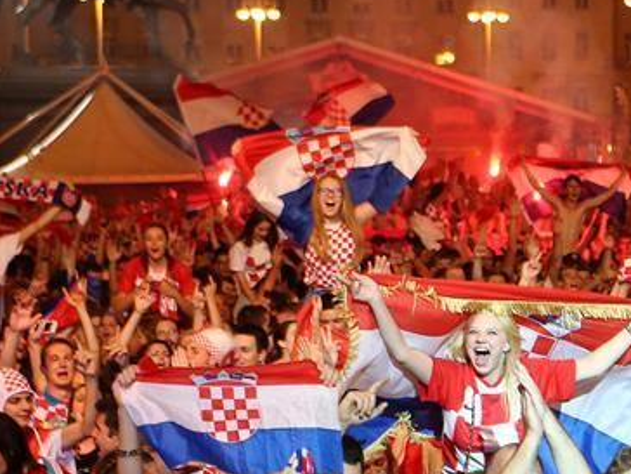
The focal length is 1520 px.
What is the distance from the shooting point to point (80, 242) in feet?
57.2

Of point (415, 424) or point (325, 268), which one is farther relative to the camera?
point (325, 268)

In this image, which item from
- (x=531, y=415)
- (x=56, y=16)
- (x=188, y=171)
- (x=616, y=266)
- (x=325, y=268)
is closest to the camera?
(x=531, y=415)

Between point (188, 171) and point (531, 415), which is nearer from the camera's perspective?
point (531, 415)

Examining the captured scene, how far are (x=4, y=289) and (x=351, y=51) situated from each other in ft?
51.2

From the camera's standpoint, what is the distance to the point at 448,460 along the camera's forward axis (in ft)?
20.0

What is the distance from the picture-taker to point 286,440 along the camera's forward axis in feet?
22.0

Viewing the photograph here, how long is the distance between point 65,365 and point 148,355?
0.64m

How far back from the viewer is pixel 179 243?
48.0 feet

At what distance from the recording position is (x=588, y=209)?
625 inches

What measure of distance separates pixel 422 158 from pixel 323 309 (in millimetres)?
3251

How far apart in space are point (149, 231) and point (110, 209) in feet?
37.2

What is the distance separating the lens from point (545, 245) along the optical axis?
16.1m

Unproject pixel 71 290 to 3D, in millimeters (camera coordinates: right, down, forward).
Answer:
(-1515, 343, 9846)

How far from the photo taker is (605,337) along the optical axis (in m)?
7.21

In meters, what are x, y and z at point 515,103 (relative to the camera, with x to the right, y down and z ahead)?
(3.65, -2.45, 27.77)

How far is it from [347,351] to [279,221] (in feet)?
11.4

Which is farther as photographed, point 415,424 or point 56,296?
point 56,296

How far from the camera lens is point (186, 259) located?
557 inches

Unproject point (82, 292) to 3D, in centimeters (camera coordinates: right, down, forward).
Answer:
(-151, 37, 1027)

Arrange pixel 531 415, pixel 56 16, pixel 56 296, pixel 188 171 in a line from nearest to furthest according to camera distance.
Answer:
pixel 531 415 < pixel 56 296 < pixel 188 171 < pixel 56 16

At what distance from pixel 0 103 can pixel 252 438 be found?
108 feet

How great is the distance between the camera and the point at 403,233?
17.3 meters
